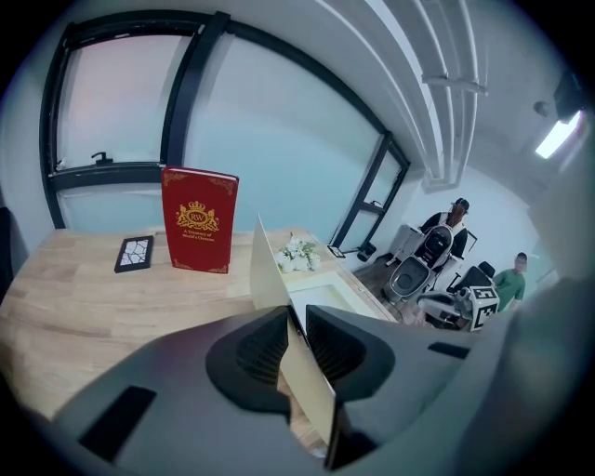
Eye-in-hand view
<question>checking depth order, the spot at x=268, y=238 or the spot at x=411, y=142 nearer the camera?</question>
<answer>The spot at x=268, y=238</answer>
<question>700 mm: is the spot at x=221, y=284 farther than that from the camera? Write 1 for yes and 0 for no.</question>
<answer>0</answer>
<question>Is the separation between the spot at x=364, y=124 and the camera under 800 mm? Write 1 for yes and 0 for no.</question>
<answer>0</answer>
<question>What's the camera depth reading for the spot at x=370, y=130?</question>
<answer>Roughly 1085 mm</answer>
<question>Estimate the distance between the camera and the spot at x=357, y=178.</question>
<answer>Roughly 1382 mm</answer>
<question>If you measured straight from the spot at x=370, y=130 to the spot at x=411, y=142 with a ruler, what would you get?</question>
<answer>Roughly 520 mm</answer>
